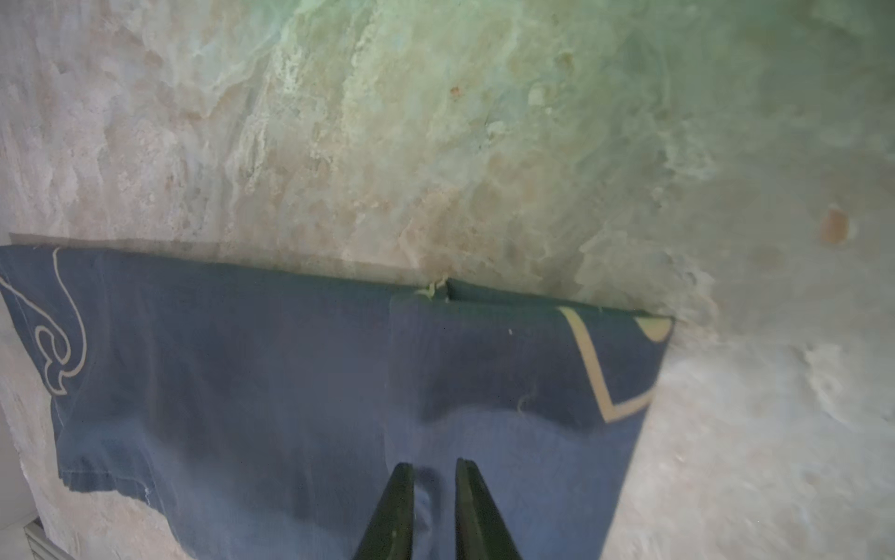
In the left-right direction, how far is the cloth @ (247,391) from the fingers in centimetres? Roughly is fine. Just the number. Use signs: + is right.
-12

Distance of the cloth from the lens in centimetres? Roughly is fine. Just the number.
19

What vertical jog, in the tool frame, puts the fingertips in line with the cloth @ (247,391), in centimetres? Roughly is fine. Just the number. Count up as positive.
-5

